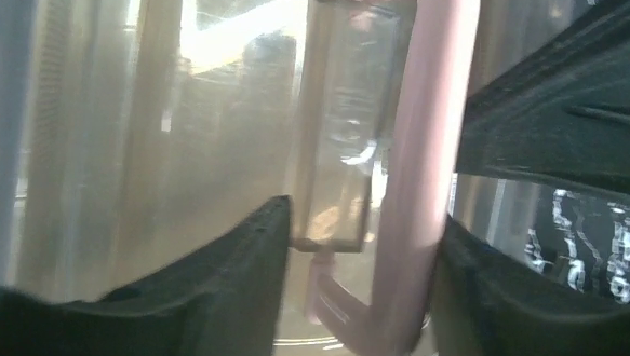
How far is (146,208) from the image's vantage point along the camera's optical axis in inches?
12.93

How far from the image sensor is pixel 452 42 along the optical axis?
111mm

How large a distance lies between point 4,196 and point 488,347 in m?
0.330

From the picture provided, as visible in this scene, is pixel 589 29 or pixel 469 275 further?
pixel 589 29

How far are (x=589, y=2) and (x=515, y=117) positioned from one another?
0.432m

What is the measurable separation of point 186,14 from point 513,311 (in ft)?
0.957

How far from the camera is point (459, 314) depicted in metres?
0.087

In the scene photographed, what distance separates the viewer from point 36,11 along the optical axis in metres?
0.298

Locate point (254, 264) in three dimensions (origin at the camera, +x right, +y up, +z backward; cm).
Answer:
(-1.2, -1.8, -10.0)

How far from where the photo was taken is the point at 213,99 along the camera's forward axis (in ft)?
1.062

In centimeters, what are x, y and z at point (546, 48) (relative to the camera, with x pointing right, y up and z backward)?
(6.2, 3.5, -11.8)

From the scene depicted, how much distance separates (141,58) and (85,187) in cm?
9.3

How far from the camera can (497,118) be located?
0.119 meters

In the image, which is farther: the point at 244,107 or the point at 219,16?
the point at 244,107

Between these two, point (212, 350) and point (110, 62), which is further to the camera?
point (110, 62)

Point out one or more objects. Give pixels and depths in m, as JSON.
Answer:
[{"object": "cream handle", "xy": [418, 159], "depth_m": 0.114}]

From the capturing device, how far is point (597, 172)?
0.413ft

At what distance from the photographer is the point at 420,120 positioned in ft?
0.374
